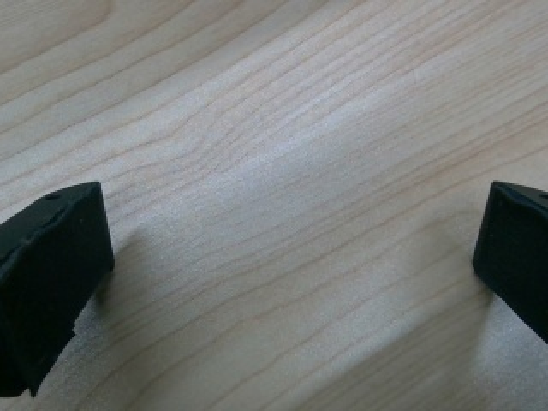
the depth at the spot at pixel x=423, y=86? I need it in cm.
Roughly 12.0 cm.

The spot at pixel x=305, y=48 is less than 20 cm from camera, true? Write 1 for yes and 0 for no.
1

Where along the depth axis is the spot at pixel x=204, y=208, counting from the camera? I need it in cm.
It's roughly 10.3 cm from the lens.

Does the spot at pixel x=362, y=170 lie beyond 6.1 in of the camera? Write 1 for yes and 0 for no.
0

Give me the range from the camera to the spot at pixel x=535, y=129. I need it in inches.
The spot at pixel x=535, y=129 sits about 4.6 in away.

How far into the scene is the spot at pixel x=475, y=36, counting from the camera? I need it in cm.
I'd estimate 12.8 cm.

